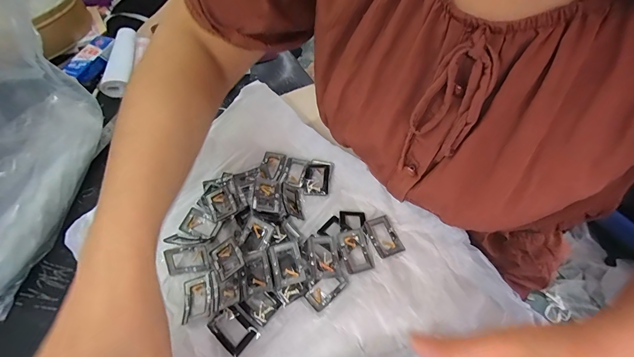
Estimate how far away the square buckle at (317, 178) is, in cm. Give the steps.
Opposite edges: (317, 160), (317, 195)
True span: about 4.2 cm
Apparent span = 195 - 160 = 35 px
Focal length: about 320 px
Distance from the camera = focal length * true span / apparent span = 320 * 4.2 / 35 = 38.4 cm
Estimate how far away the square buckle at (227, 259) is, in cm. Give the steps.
Opposite edges: (218, 245), (234, 273)
True span: about 3.1 cm
Apparent span = sqrt((234 - 218)^2 + (273 - 245)^2) = 32 px
Distance from the camera = focal length * true span / apparent span = 320 * 3.1 / 32 = 31.0 cm
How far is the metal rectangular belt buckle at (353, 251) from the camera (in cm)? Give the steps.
Opposite edges: (348, 230), (361, 272)
True span: about 4.3 cm
Apparent span = sqrt((361 - 348)^2 + (272 - 230)^2) = 44 px
Distance from the camera = focal length * true span / apparent span = 320 * 4.3 / 44 = 31.3 cm
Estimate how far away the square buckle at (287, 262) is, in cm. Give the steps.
Opposite edges: (283, 243), (291, 285)
True span: about 4.1 cm
Apparent span = sqrt((291 - 283)^2 + (285 - 243)^2) = 43 px
Distance from the camera = focal length * true span / apparent span = 320 * 4.1 / 43 = 30.5 cm
